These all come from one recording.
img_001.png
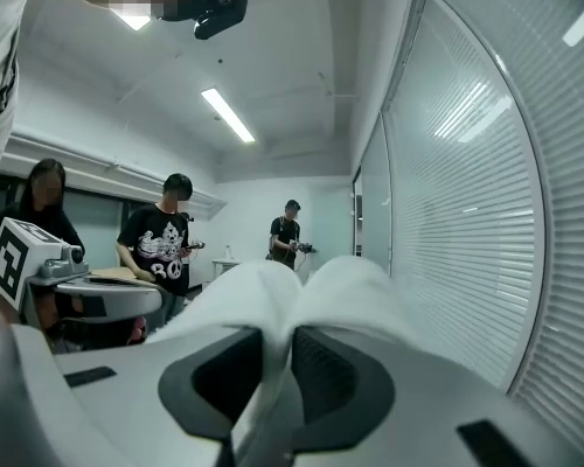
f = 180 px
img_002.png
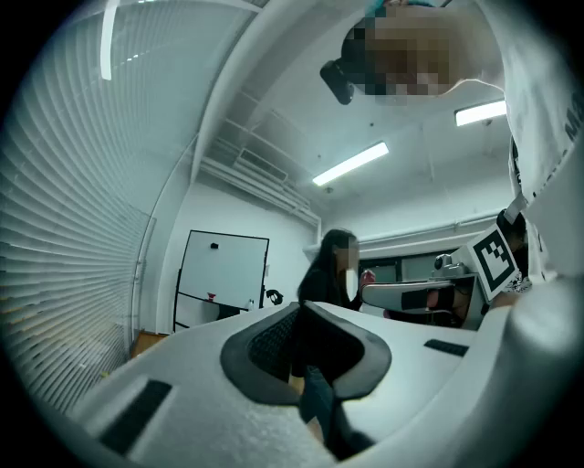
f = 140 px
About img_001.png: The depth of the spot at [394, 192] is 1.15 meters.
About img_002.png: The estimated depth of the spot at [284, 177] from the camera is 2.39 meters.
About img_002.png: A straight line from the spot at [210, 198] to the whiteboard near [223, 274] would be 1.49 meters long.
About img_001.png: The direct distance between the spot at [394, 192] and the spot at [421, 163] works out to 0.40 meters.
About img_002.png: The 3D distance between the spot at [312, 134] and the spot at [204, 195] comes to 2.18 meters.
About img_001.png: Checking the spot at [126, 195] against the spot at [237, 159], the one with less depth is the spot at [126, 195].
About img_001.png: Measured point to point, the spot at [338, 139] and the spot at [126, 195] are 3.71 meters apart.
